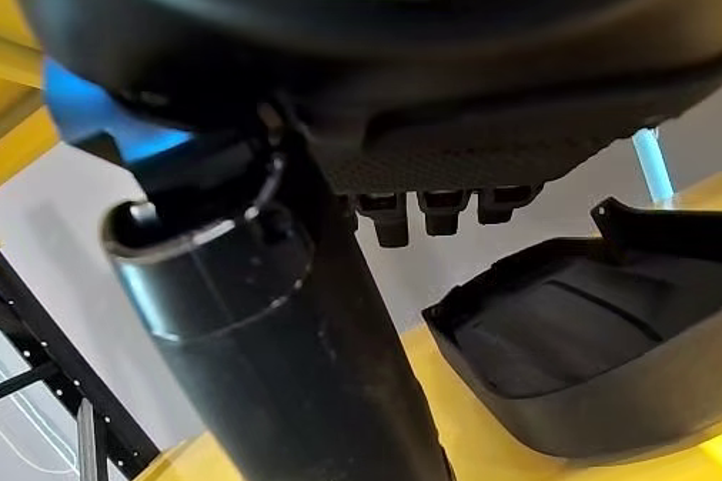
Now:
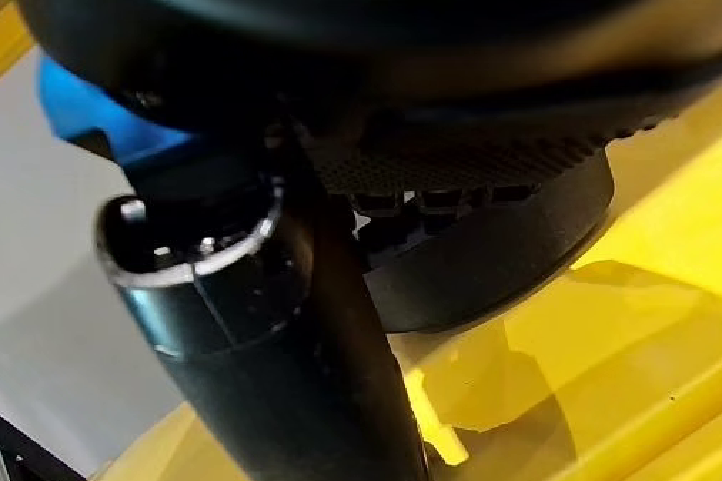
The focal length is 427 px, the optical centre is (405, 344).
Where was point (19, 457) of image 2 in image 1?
[106, 419]
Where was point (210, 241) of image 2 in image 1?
moved
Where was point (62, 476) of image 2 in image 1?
[140, 444]
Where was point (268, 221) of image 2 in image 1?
moved
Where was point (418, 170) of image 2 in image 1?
on the gripper
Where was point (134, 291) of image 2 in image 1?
on the gripper
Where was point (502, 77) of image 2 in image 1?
on the gripper
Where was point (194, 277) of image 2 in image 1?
moved
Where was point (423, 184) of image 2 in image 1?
on the gripper
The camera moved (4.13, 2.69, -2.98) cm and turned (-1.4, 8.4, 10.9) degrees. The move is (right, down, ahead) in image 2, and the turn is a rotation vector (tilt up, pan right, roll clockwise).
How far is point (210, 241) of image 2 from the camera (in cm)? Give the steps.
Same point in image 1: it moved, so can't triangulate
Depth ≈ 5.1 cm
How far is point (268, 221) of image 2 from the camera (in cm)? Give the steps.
Same point in image 1: it moved, so can't triangulate
Depth ≈ 5.0 cm
